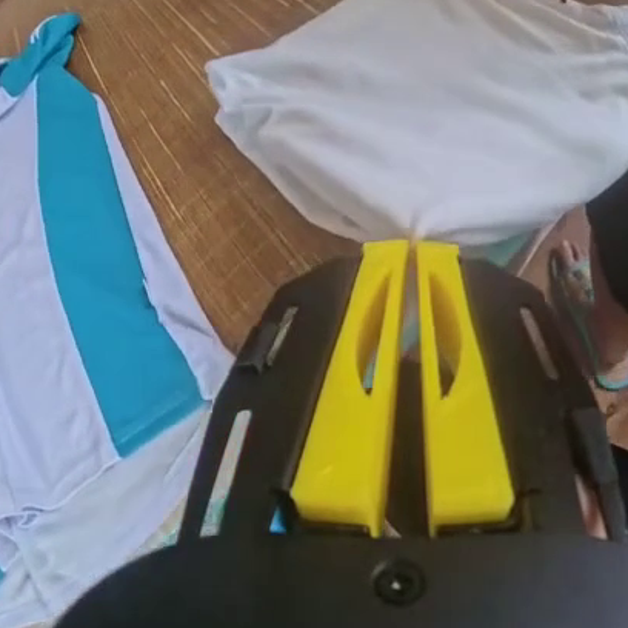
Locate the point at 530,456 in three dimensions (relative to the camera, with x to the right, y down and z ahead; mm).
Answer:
(35, 25, 65)

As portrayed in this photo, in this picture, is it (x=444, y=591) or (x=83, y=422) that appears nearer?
(x=444, y=591)

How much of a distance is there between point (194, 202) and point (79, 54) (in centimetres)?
35.3

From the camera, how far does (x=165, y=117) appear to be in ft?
1.29

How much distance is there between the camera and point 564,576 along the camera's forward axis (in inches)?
1.80

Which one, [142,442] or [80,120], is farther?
[80,120]

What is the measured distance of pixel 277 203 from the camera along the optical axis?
333 millimetres

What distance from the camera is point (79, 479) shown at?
34.0cm

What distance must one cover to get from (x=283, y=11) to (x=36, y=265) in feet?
1.19

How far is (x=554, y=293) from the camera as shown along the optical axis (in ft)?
2.39

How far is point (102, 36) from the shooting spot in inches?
18.85

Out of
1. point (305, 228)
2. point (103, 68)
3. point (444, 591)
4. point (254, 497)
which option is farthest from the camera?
point (103, 68)

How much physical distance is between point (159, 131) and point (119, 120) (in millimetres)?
67

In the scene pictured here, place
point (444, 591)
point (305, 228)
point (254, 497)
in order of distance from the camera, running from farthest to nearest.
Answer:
point (305, 228), point (254, 497), point (444, 591)

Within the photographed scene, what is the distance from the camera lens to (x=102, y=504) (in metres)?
0.33

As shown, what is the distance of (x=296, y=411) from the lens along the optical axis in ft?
0.26

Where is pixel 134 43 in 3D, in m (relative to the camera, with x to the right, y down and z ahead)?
(-0.235, -0.309, 0.447)

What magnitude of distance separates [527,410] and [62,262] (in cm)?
43.4

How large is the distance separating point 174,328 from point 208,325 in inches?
1.15

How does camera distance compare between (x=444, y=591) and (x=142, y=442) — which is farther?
(x=142, y=442)

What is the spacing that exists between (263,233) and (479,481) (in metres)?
0.29

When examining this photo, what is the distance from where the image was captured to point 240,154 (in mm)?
355

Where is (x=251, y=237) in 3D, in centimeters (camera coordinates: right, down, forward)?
(-4.9, -5.7, 33.4)
